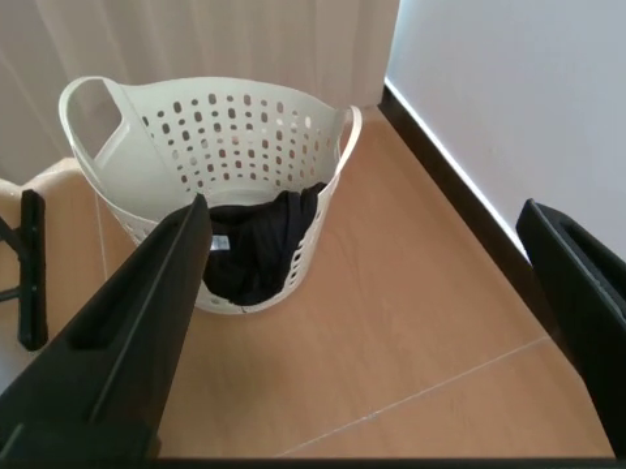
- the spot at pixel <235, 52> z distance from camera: 999 mm
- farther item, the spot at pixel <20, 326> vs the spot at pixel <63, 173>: the spot at pixel <63, 173>
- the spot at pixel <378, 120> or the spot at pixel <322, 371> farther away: the spot at pixel <378, 120>
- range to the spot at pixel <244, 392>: 775 mm
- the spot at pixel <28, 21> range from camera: 805 mm
